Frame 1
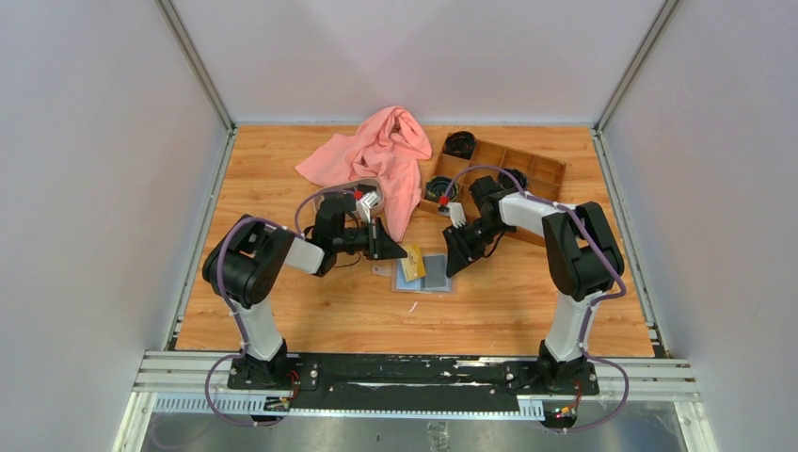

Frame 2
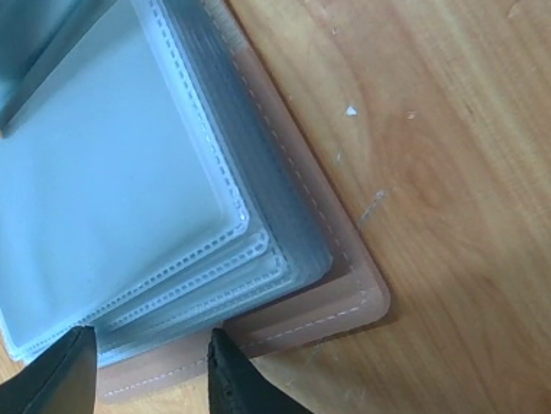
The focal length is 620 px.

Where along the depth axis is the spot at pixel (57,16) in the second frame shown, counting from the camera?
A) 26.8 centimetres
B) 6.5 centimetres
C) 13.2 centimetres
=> C
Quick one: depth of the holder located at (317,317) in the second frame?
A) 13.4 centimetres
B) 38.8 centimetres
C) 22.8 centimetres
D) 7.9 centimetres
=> A
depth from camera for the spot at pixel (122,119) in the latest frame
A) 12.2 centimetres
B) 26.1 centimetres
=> A
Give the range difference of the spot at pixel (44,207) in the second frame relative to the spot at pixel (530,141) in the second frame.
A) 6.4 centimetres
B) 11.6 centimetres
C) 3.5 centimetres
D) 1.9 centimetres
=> C
